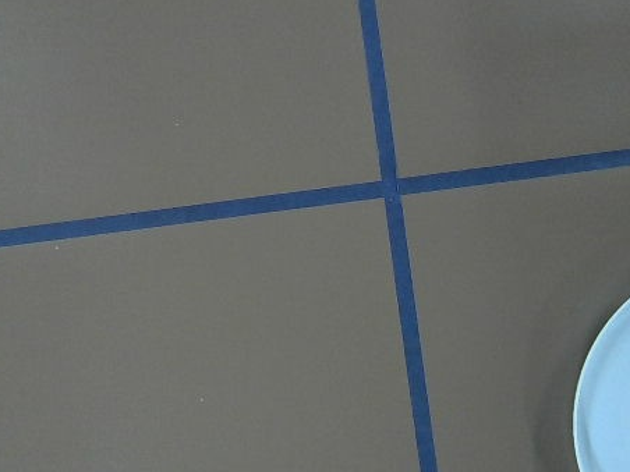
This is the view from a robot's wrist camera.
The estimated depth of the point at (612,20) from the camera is 39.5 centimetres.
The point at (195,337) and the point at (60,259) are 9.2 centimetres apart.
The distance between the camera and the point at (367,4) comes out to 39.4 centimetres.
